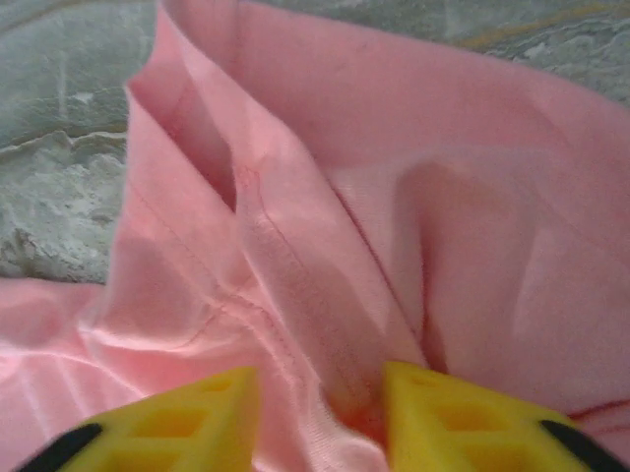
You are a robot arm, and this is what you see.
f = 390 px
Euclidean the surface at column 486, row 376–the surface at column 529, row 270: 2.7 centimeters
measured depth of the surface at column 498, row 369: 9.2 centimeters
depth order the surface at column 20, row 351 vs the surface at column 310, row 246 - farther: the surface at column 20, row 351
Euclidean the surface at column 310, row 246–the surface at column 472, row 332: 4.4 centimeters
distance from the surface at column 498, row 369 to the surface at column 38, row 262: 17.0 centimeters
